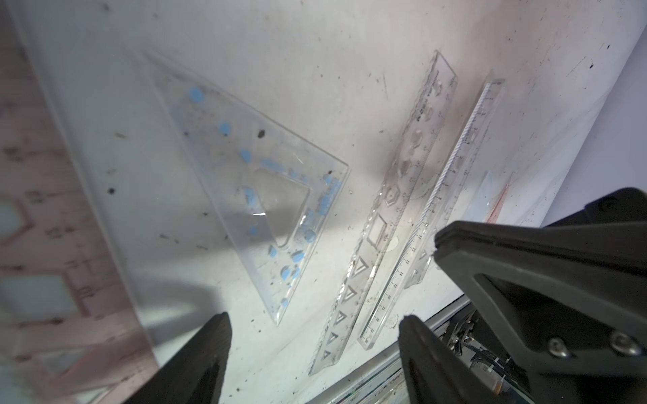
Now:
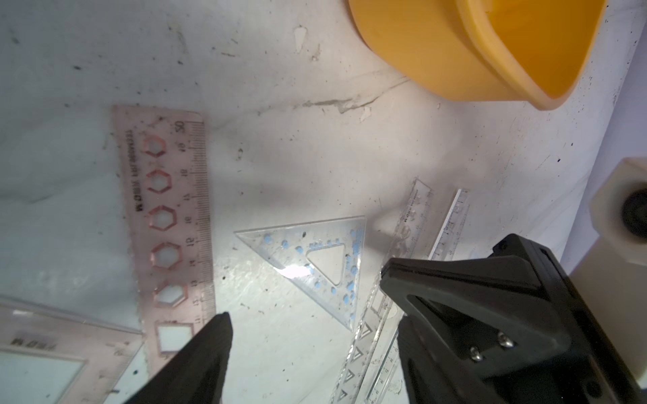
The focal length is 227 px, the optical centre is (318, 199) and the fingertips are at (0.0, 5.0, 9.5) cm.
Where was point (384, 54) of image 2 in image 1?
out of view
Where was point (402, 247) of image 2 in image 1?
[409, 161]
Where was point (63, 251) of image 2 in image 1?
out of view
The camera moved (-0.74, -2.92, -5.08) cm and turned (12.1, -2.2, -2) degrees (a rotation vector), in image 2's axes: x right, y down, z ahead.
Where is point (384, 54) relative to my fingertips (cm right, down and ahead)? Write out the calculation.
Match in image 1: out of view, so can't triangulate
Depth by eye ~ 12.7 cm
Right of the camera ~ 3.7 cm
Down from the camera ~ -7.6 cm
Offset = (right, down, depth) - fingertips = (3.7, -7.6, 12.7) - (0.0, 5.0, 9.5) = (3.7, -12.6, 3.2) cm
Would the fingertips close on that exact spot? no
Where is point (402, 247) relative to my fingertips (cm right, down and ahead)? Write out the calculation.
Match in image 1: (409, 161)
Lens distortion: small, but non-square pixels can throw off triangulation
Depth by eye ~ 19.3 cm
Right of the camera ~ 7.2 cm
Down from the camera ~ 3.9 cm
Offset = (right, down, depth) - fingertips = (7.2, 3.9, 19.3) - (0.0, 5.0, 9.5) = (7.2, -1.1, 9.8) cm
Would the fingertips close on that exact spot? no
